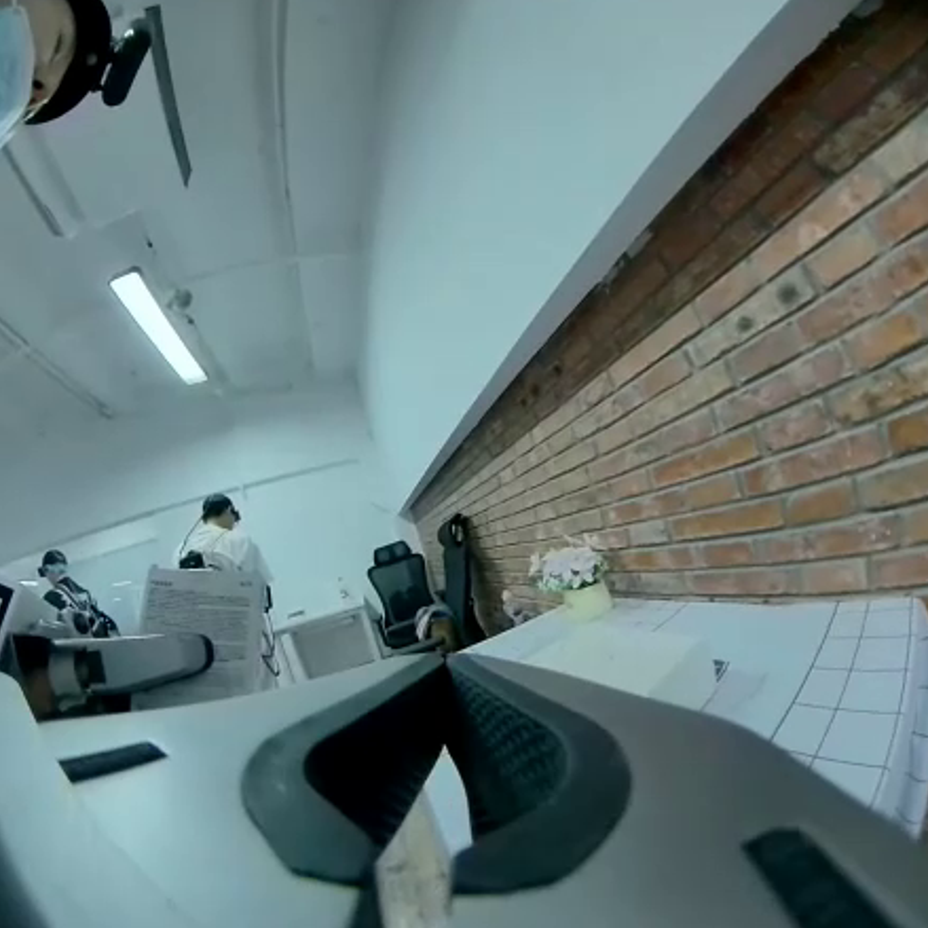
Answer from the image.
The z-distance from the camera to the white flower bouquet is 70.2cm.
